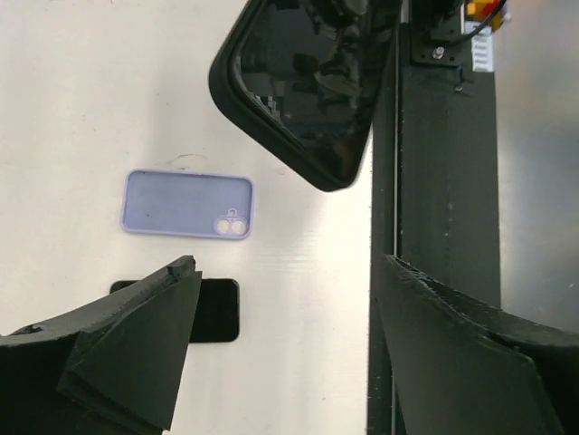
- Tell me if the lilac case near (175, 203) would slide into a 14 cm opening without touching the sides. Reply YES or NO.
= YES
- real length of the lilac case near (175, 203), in cm?
= 15.2
- Where along the depth axis is the phone near (215, 323), counting from the camera, in cm?
= 39.4
- How far away from the viewer does the lilac case near (175, 203) sit, in cm?
= 41.9
